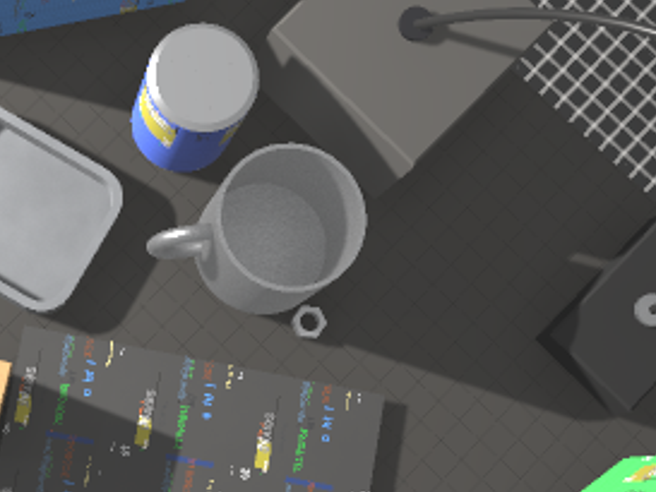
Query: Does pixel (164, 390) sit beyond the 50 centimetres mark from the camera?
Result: yes
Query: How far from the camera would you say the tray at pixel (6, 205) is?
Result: 104.9 centimetres
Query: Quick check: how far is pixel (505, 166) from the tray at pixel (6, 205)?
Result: 33.3 centimetres
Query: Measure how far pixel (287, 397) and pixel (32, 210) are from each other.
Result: 20.4 centimetres
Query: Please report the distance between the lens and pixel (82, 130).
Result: 107.1 centimetres
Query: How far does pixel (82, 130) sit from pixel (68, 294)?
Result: 11.4 centimetres
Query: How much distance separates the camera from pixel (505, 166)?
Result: 112.4 centimetres
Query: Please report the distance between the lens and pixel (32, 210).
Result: 105.2 centimetres
